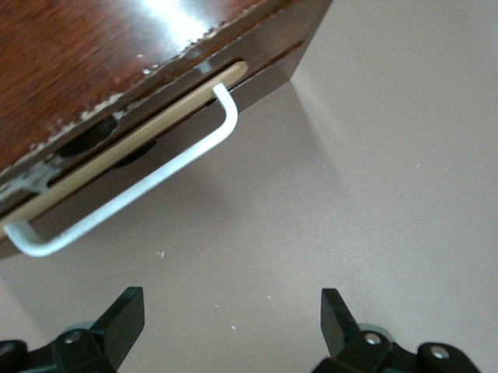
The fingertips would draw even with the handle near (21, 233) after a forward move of 2.9 cm.
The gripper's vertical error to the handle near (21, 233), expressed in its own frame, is 3.2 cm up.
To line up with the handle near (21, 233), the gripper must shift left.
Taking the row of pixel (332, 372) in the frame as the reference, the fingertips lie above it.
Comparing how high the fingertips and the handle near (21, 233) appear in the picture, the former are lower.
